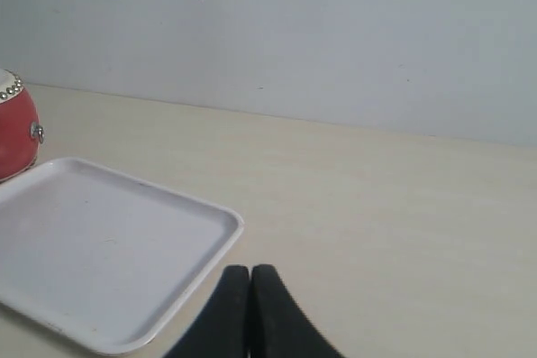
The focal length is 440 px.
Sliding the red drum straight sideways out of the frame, which way is the shorter trip, right or left?
Options: left | right
left
Turned upside down, would this picture show the red drum on the gripper's left?
Options: no | yes
no
